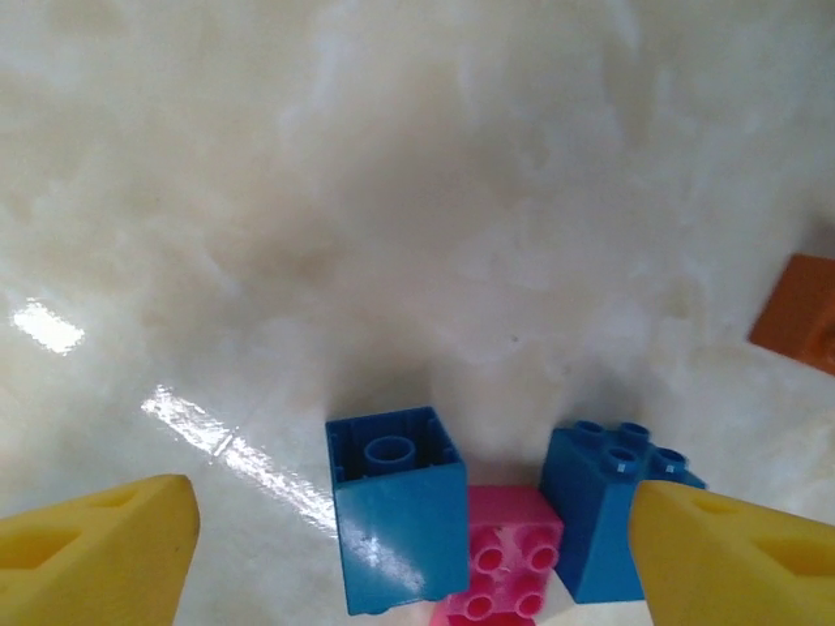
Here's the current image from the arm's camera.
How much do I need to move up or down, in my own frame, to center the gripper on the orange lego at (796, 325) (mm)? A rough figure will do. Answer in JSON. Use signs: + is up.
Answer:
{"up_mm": 2}
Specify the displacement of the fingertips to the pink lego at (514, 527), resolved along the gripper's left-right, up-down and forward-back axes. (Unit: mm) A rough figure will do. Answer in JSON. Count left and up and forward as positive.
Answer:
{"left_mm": -29, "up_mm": -45, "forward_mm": 35}
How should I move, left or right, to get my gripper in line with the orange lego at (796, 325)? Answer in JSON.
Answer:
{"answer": "right"}
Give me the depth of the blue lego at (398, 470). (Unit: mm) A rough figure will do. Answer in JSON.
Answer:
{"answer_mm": 124}
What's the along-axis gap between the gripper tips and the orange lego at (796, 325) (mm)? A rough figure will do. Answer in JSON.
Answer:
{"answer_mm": 69}
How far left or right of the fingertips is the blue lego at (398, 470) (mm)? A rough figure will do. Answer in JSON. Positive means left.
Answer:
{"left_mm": 3}
